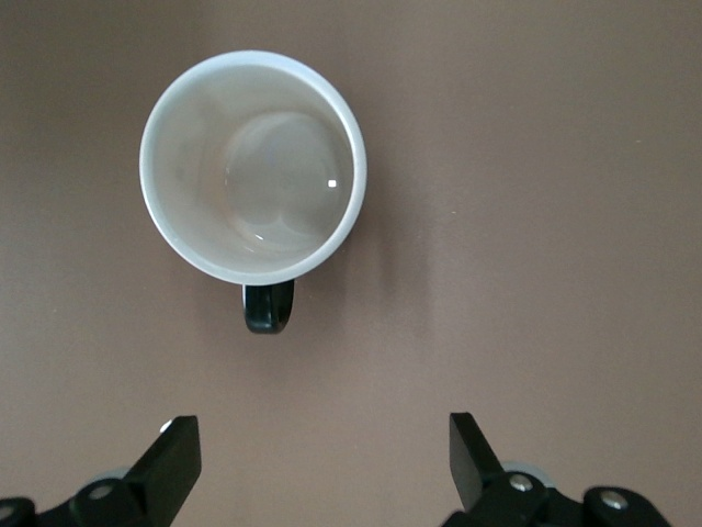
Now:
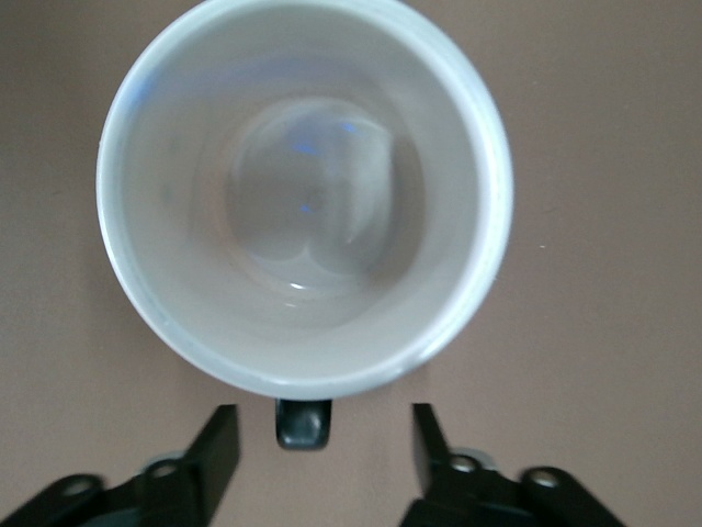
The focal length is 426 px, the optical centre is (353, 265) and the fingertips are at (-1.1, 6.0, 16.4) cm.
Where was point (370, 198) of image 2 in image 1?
[324, 179]
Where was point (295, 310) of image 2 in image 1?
[269, 254]
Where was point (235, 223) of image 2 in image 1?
[230, 200]
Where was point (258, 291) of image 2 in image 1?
[246, 244]
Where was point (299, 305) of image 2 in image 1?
[274, 253]
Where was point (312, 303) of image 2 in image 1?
[283, 253]
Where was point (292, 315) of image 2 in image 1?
[266, 256]
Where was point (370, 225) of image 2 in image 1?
[324, 200]
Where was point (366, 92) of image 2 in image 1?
[312, 107]
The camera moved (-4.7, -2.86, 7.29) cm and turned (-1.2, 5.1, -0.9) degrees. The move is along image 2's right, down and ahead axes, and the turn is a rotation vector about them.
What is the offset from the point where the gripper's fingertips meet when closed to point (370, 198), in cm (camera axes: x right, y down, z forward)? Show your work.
Same point in image 1: (324, 179)
Lens distortion: small
Without the rotation = (324, 179) rotated by (1.2, -5.1, 0.9) degrees = (287, 168)
Parallax in x = 287 - 370 = -83 px
Pixels from centre = 287 - 353 = -66 px
Depth = (focal length × move right - pixels from centre × move ahead) / parallax = (426 × (-4.7) - (-66) × 7.29) / (-83) = (-2002.2 - (-481.14)) / (-83) = -1521.06 / (-83) = 18.3 cm
Right of the camera = (x - centre x) × depth / focal length = (370 - 353) × 18.3 / 426 = 0.7 cm
Down from the camera = (y - centre y) × depth / focal length = (198 - 265) × 18.3 / 426 = -2.9 cm
From the fingertips = (right, down, depth) - fingertips = (0.7, -2.9, 18.3) - (-1.1, 6.0, 16.4) = (1.8, -8.9, 1.9) cm
Would the fingertips close on that exact spot? no
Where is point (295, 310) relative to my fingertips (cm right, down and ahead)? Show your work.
Same point in image 1: (269, 254)
Lens distortion: small
Without the rotation = (269, 254) rotated by (1.2, -5.1, 0.9) degrees = (229, 243)
Parallax in y = 243 - 310 = -67 px
Pixels from centre = 243 - 265 = -22 px
Depth = (focal length × move down - pixels from centre × move ahead) / parallax = (426 × (-2.86) - (-22) × 7.29) / (-67) = (-1218.36 - (-160.38)) / (-67) = -1057.98 / (-67) = 15.8 cm
Right of the camera = (x - centre x) × depth / focal length = (295 - 353) × 15.8 / 426 = -2.2 cm
Down from the camera = (y - centre y) × depth / focal length = (310 - 265) × 15.8 / 426 = 1.7 cm
From the fingertips = (right, down, depth) - fingertips = (-2.2, 1.7, 15.8) - (-1.1, 6.0, 16.4) = (-1.1, -4.3, -0.6) cm
Would the fingertips close on that exact spot? no
